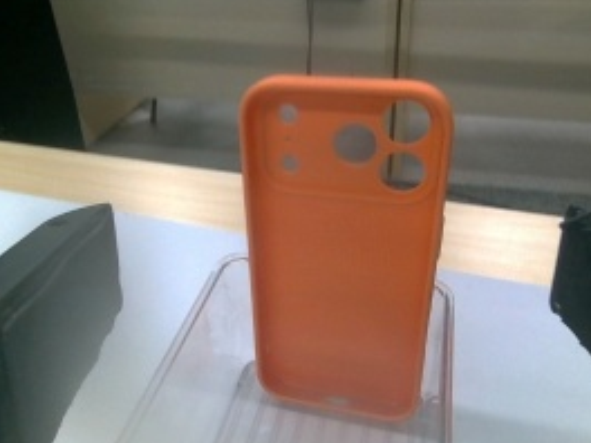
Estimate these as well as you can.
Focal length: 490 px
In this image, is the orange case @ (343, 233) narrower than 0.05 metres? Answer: No
